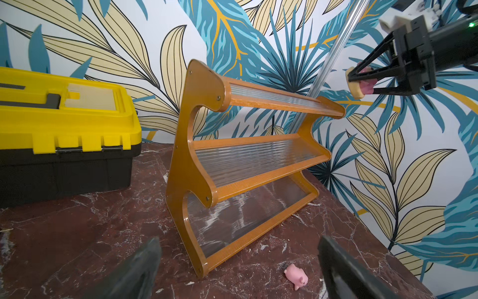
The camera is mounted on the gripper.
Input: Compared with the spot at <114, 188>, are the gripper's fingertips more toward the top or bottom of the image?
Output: Bottom.
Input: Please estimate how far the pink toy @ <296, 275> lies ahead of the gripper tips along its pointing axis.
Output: 141 mm.
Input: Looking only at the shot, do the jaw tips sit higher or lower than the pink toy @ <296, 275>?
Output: Higher.
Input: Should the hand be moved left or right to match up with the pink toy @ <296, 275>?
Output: Right.
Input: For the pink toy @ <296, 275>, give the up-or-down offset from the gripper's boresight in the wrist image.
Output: Down: 296 mm.
